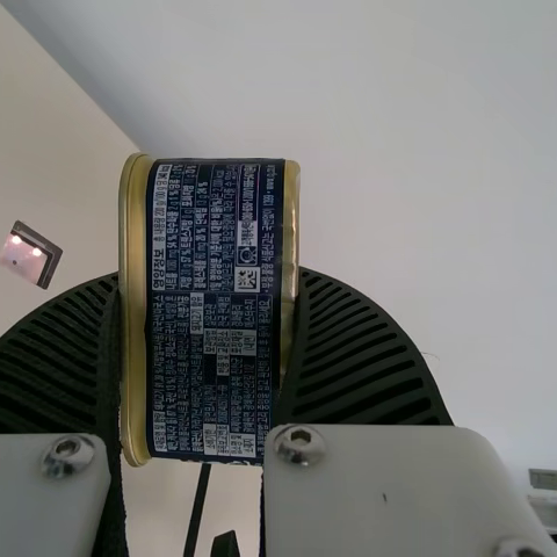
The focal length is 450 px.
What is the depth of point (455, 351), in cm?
101.2
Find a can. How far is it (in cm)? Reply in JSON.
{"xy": [210, 225], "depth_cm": 11.5}
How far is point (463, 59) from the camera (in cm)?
48.9
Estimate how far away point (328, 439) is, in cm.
6.8
